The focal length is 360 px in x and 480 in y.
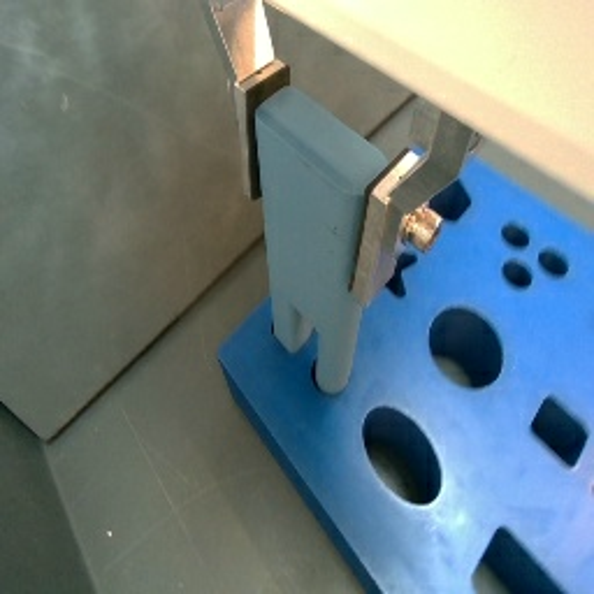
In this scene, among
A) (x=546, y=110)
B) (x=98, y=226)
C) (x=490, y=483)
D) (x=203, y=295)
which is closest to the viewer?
(x=546, y=110)

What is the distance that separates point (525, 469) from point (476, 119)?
17.5 centimetres

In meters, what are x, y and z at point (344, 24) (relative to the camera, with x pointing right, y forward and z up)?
(0.012, 0.080, 0.046)

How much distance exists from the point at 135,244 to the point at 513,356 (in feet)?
0.870

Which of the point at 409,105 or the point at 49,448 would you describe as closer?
the point at 49,448

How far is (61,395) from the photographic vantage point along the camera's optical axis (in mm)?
266

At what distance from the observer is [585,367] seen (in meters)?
0.209

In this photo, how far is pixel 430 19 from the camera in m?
0.070

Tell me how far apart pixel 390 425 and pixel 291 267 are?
0.107 meters

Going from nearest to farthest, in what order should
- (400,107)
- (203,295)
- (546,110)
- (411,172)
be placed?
(546,110) → (411,172) → (203,295) → (400,107)

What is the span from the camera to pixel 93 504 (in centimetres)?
24.8

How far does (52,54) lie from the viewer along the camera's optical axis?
22.8cm

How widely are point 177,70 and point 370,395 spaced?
8.77 inches

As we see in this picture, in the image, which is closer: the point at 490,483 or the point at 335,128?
the point at 335,128

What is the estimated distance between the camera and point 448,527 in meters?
0.179

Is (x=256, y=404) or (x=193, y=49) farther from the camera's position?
(x=193, y=49)

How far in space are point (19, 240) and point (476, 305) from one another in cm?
30.0

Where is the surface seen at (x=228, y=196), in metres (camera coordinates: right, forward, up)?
(-0.053, 0.312, 0.067)

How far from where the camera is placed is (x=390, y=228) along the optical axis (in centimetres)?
11.3

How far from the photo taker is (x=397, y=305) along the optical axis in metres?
0.239

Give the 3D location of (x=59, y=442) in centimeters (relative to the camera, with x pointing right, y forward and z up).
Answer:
(-17.4, 27.1, -8.0)

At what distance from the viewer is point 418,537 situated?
179 millimetres

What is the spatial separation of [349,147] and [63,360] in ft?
0.800
